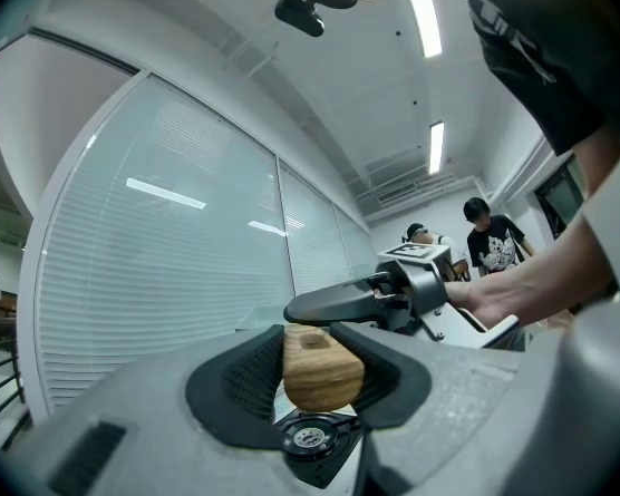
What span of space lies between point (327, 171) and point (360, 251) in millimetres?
1252

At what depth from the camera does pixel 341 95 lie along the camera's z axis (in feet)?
4.906

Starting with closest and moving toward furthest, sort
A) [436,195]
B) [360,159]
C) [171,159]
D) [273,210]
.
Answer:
[171,159], [273,210], [360,159], [436,195]

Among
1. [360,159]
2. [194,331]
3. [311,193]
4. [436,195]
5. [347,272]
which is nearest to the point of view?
[194,331]

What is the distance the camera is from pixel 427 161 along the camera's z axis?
263.7 centimetres

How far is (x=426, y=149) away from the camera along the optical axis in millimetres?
2385

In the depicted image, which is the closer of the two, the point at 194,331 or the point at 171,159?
the point at 194,331

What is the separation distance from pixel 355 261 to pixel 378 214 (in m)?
1.629

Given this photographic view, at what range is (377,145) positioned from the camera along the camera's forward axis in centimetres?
225.7

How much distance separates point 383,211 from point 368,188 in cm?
52.7

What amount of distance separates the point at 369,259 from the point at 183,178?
2.709 meters

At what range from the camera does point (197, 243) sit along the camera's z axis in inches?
22.48

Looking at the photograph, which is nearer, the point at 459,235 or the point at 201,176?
the point at 201,176

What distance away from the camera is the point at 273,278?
0.860 m

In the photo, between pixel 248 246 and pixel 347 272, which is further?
pixel 347 272

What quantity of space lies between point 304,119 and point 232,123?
1.333m

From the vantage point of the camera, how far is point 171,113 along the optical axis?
534 mm

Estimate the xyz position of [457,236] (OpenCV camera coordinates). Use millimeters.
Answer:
(2801, -207, 2619)

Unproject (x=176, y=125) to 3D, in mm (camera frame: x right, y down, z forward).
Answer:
(-624, -579, 560)

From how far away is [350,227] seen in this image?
234.3cm

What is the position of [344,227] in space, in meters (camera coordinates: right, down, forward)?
(0.426, -0.251, 2.081)

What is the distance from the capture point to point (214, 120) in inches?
30.24

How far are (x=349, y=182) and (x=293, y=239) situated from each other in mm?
2281
